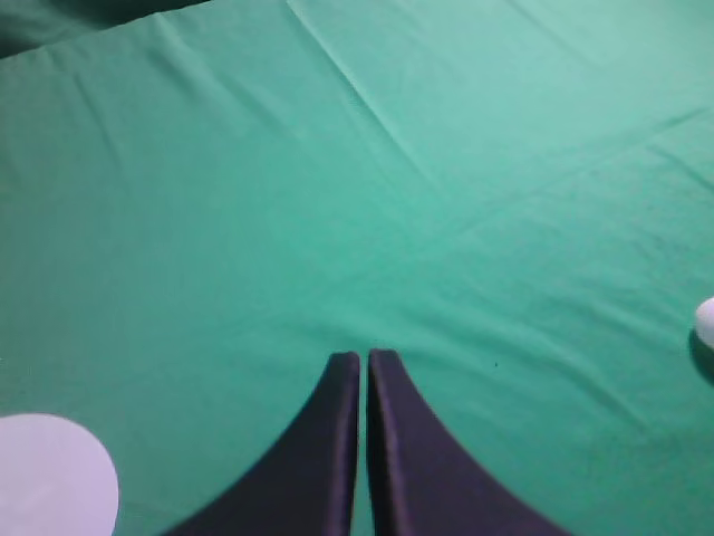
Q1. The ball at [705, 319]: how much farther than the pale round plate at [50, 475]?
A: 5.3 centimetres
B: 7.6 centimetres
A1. A

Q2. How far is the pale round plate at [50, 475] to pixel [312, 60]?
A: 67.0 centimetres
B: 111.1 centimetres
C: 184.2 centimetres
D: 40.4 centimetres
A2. D

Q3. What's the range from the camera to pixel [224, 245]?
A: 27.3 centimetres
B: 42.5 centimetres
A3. B

